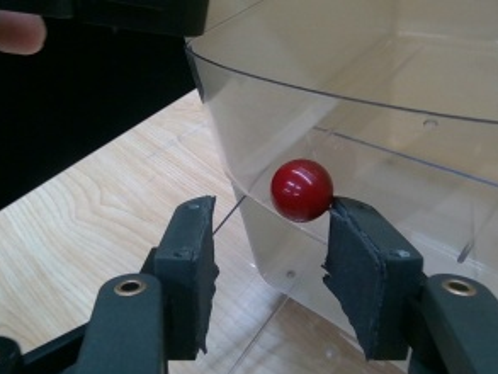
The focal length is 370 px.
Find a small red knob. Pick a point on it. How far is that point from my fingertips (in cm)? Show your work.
Where the fingertips would meet: at (271, 225), depth ≈ 11.2 cm
Small red knob: at (303, 189), depth ≈ 9.6 cm
Ahead = object depth − fingertip depth = 9.6 − 11.2 = -1.6 cm
Right of the fingertips ≈ 0.7 cm
Down from the fingertips ≈ -1.0 cm
Total distance = √(ahead² + right² + down²) = √((-1.6)² + 0.7² + (-1.0)²) = 2.0 cm
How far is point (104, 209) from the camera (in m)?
0.338
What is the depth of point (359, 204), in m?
0.096
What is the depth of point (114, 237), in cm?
30.9
